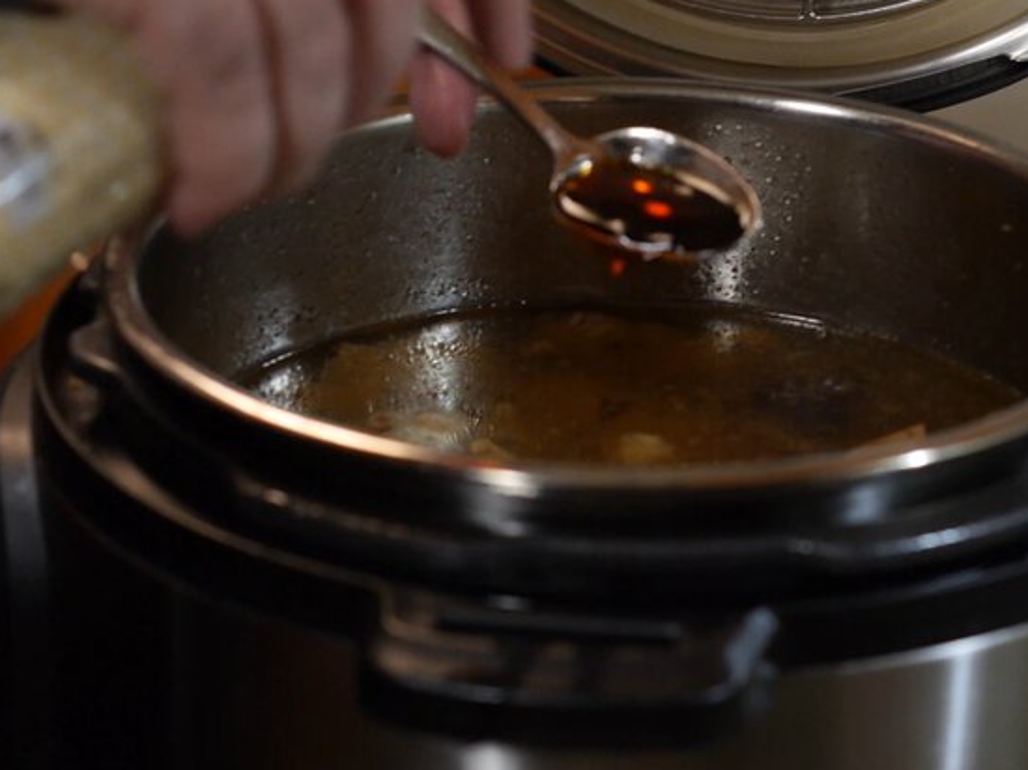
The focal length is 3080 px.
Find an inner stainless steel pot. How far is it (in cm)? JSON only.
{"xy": [810, 255], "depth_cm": 77.8}
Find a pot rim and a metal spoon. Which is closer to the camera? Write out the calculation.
Pot rim: pixel (709, 475), depth ≈ 57.9 cm
Metal spoon: pixel (621, 172), depth ≈ 71.4 cm
Compare the depths: 57.9 < 71.4
Answer: pot rim
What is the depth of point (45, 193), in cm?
56.4
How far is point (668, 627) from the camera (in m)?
0.567
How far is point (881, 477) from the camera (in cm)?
58.4
